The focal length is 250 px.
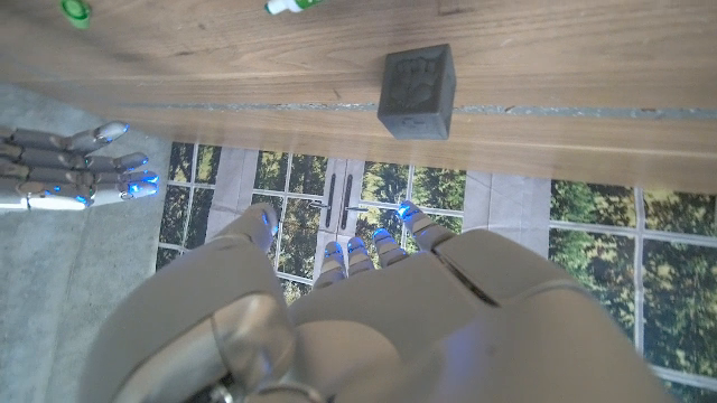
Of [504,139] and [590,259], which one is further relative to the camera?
[590,259]

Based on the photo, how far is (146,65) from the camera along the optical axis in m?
0.286

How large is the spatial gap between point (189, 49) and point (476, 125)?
1.137 feet

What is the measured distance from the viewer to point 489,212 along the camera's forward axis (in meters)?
0.501

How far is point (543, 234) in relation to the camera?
46.6 centimetres

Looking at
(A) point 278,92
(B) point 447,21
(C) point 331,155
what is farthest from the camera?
(C) point 331,155

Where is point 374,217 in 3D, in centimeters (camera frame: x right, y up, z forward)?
(5.0, -2.2, 58.0)

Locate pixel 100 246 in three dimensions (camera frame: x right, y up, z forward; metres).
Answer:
(-0.731, -0.105, 0.726)

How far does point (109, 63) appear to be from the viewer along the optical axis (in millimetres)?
291

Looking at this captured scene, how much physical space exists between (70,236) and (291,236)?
595 millimetres

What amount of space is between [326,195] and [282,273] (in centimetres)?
22.3

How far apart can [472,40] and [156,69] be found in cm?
33.9

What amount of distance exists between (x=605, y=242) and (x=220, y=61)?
24.91 inches

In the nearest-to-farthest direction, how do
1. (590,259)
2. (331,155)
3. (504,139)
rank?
1. (504,139)
2. (590,259)
3. (331,155)

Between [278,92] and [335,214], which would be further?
[335,214]

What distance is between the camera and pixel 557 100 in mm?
262

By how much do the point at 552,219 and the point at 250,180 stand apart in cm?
71.5

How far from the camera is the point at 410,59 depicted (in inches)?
8.16

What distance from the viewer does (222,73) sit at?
0.932ft

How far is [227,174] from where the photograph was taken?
74.7 centimetres

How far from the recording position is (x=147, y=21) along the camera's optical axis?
0.216 m

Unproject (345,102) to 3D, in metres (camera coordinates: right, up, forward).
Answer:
(-0.009, 0.123, 0.320)

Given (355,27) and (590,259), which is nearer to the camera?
(355,27)
